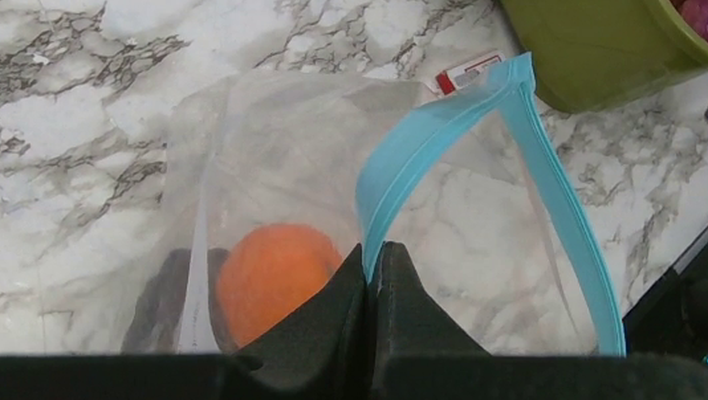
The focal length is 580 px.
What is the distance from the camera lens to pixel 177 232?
37.9 cm

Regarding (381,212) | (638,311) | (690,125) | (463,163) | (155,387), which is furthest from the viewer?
(690,125)

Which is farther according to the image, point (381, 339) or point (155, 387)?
point (381, 339)

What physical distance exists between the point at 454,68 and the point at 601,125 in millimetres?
180

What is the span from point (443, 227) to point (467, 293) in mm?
55

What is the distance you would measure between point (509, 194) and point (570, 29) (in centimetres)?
14.5

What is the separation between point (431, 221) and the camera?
45.2 centimetres

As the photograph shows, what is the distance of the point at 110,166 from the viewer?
0.373 m

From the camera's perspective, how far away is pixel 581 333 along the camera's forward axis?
484 mm

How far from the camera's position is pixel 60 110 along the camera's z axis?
0.369 meters

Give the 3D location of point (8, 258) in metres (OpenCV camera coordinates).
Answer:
(-0.194, 0.033, 0.342)

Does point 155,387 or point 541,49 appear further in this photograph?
point 541,49

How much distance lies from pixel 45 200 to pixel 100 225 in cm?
3.3

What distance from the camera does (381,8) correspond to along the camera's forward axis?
0.478m

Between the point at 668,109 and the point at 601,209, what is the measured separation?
170 mm

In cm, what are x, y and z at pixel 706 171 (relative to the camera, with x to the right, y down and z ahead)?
(38.8, -3.1, 59.7)

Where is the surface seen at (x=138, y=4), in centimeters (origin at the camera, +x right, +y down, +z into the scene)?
(-14.7, -13.4, 40.2)

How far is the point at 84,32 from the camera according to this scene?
38.4 centimetres

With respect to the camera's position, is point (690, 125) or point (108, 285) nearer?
point (108, 285)

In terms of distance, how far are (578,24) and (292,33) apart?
0.738 feet

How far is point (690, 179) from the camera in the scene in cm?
58.4

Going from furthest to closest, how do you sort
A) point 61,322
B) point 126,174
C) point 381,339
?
point 126,174, point 61,322, point 381,339

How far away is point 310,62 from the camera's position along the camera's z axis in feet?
1.452
